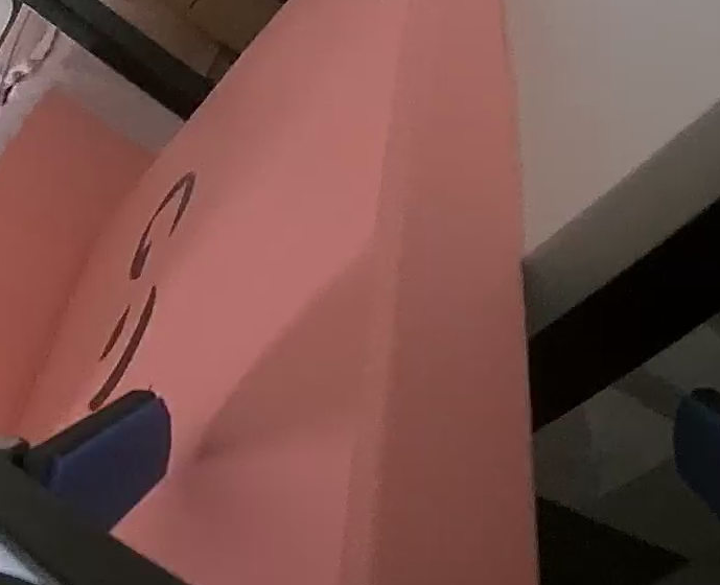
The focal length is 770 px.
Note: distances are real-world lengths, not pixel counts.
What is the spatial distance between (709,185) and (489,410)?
6.1cm

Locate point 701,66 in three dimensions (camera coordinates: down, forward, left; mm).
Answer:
(-43, 135, -65)

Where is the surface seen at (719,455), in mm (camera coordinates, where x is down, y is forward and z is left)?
(26, 109, -54)

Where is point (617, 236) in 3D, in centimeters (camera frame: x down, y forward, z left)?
(-1.0, 14.7, -5.0)

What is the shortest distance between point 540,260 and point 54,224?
1.280 ft

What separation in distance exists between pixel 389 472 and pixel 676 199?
0.080 meters

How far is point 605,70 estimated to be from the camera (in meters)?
0.163

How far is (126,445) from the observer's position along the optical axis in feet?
0.380

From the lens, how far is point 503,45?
0.211 meters

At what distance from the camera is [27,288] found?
0.428m

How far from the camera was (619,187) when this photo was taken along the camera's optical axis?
0.141m

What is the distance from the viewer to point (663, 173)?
0.450 ft

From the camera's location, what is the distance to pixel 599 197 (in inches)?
5.66

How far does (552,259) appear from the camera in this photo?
6.03 inches

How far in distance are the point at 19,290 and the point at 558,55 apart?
0.349 meters

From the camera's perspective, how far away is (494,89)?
191 mm
